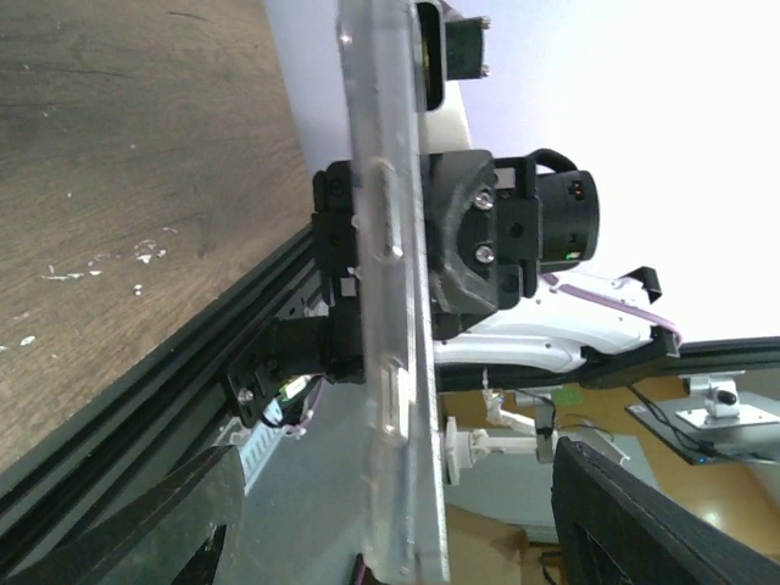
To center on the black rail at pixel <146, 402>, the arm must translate left.
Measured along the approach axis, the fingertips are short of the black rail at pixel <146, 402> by 21 cm.
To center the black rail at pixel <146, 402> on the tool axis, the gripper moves 18 cm left and 15 cm down.
